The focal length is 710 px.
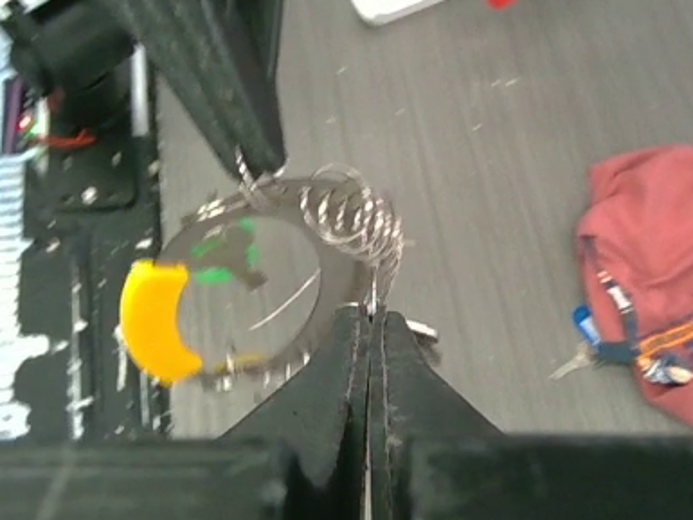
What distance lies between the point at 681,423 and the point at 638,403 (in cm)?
3.7

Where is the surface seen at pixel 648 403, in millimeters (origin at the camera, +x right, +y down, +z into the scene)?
(246, 117, 564)

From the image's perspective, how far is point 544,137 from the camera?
65.1cm

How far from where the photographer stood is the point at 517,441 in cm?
3.5

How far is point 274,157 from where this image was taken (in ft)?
0.605

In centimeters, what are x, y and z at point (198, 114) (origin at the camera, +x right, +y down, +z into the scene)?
(-3.7, -3.7, 17.8)

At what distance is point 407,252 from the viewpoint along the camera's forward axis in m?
0.597

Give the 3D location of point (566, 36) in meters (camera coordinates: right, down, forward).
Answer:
(0.223, -0.227, 0.699)

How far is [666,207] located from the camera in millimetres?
593

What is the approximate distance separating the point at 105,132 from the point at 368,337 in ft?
1.762

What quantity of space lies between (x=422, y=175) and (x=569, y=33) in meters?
0.236

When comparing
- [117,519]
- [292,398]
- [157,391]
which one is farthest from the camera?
[157,391]

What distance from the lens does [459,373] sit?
56.2 cm

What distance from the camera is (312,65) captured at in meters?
0.659

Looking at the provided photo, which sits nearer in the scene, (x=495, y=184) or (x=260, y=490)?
(x=260, y=490)

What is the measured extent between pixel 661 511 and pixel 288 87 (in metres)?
0.642

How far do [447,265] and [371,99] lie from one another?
174 mm

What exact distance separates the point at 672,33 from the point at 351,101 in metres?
0.354

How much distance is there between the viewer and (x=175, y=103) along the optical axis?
633 mm

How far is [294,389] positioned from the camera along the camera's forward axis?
0.323ft

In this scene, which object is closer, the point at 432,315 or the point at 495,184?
the point at 432,315

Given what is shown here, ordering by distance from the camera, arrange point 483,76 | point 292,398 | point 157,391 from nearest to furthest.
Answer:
1. point 292,398
2. point 157,391
3. point 483,76
